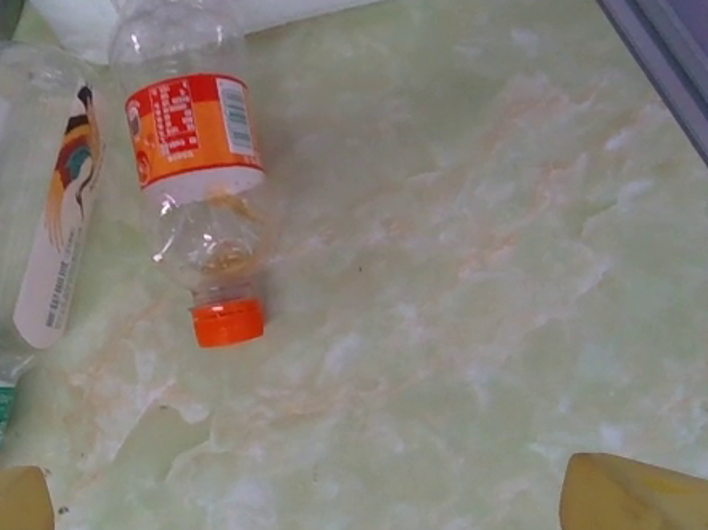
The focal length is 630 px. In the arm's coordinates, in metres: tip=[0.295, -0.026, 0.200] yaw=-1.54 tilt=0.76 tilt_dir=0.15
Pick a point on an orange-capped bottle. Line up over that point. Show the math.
Orange-capped bottle: pixel (196, 182)
Where the gripper would land: (354, 466)
Offset right in the image ≈ -0.055 m
Offset up in the image ≈ 0.111 m
Image right, in the arm's axes = (cos(yaw), sin(yaw)) = (cos(-1.54), sin(-1.54)) = (0.031, -1.000)
Image up, in the arm's axes = (-sin(yaw), cos(yaw)) = (1.000, 0.031)
Move = offset right × image right + offset up × image up = -0.055 × (0.031, -1.000) + 0.111 × (1.000, 0.031) = (0.109, 0.058) m
New position = tip + move = (0.295, -0.026) + (0.109, 0.058) = (0.404, 0.032) m
Length of the move = √(0.109² + 0.058²) = 0.123 m
Lined up already (within 0.02 m)? 0.123 ≥ 0.02, so no
